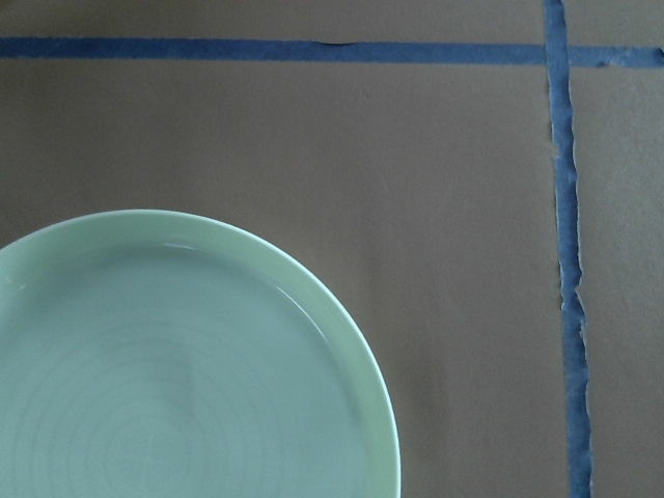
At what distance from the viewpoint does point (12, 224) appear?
0.636 ft

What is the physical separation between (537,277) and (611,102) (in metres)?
0.08

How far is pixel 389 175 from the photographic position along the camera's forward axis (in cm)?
19.8

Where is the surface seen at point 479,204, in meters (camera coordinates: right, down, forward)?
(0.060, -0.019, 0.196)

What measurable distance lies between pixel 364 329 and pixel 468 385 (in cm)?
4.5

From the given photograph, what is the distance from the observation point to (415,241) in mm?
194

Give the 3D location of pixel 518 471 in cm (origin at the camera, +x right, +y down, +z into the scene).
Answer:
(7.0, 8.3, 18.2)

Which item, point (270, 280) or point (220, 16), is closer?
point (270, 280)

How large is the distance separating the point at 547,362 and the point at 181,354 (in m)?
0.14

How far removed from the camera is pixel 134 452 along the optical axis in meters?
0.18

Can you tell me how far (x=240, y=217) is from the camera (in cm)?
19.5

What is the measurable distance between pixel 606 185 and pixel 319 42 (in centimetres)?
13.3

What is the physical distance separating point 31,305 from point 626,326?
0.750 ft

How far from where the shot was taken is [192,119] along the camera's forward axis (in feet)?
0.66

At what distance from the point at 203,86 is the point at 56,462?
0.513ft

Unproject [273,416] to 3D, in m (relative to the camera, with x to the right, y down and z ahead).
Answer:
(-0.022, 0.061, 0.180)

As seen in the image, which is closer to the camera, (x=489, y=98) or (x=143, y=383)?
(x=143, y=383)

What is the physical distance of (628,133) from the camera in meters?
0.20

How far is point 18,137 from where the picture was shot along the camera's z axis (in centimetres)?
19.8

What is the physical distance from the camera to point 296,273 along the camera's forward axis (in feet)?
0.58

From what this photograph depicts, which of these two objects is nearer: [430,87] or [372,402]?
[372,402]
